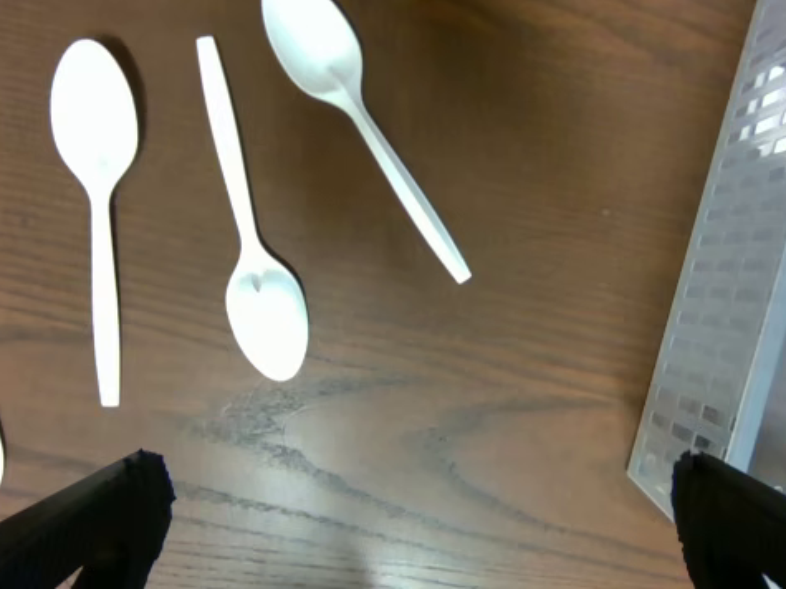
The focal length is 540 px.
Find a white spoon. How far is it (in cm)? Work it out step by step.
Position in the image: (263, 296)
Edges: (205, 103), (287, 377)
Size in pixels = √((287 - 205)² + (377 - 103)²) = 286 px
Physical size ≈ 13.8 cm
Depth = focal length · physical size / size in pixels = 540 · 13.8 / 286 = 26.1 cm
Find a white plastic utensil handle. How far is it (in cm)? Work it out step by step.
Position in the image: (105, 277)
Edges: (100, 193), (109, 405)
Size in pixels = √((109 - 100)² + (405 - 193)²) = 212 px
Physical size ≈ 10.2 cm
Depth = focal length · physical size / size in pixels = 540 · 10.2 / 212 = 26.0 cm
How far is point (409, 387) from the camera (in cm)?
27.6
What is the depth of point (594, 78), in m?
0.28
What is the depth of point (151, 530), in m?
0.09
